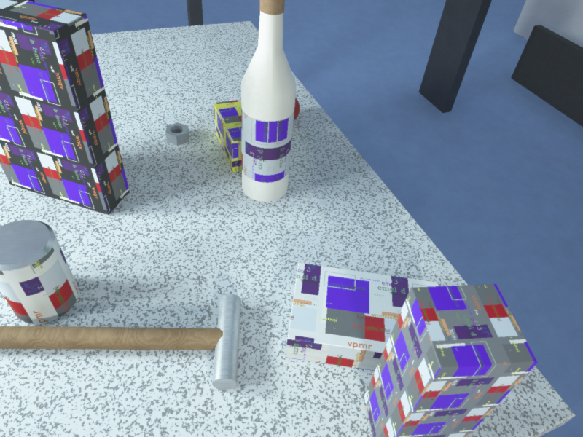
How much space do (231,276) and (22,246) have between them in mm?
248

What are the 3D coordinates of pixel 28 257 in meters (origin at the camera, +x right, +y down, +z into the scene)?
(-0.277, 0.041, 0.471)

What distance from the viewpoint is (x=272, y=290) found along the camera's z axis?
59.8 cm

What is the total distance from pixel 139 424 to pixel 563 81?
8.752 feet

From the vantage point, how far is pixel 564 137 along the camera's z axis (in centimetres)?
225.6

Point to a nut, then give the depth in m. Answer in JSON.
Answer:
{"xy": [177, 134], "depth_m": 0.800}

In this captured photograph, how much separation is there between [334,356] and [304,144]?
0.44 metres

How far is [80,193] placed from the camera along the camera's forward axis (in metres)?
0.66

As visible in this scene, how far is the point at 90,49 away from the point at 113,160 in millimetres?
161

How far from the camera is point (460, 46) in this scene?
83.21 inches

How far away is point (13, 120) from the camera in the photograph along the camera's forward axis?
1.963 feet

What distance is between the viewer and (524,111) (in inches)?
94.90

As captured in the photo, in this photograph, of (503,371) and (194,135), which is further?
(194,135)

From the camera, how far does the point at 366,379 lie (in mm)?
519

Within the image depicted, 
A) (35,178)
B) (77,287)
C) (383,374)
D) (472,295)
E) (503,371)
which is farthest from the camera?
(35,178)

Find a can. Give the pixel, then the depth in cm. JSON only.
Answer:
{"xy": [35, 272], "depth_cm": 48.0}

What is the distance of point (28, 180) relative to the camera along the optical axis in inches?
26.82

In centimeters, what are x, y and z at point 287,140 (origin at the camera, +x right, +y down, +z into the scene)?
(-0.6, -11.4, 65.8)

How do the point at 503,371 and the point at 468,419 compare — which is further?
the point at 468,419

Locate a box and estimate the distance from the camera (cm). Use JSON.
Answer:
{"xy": [56, 108], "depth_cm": 55.7}
